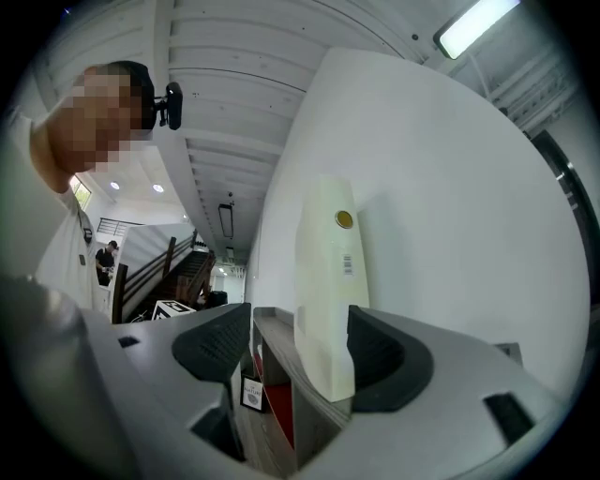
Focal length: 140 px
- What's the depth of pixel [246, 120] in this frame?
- Depth: 1.13 metres.
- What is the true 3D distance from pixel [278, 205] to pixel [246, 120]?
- Roughly 0.98 metres in a straight line.
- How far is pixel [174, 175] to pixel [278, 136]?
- I get 1.46 metres.
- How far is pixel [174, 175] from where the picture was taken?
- The depth is 1.43 metres.
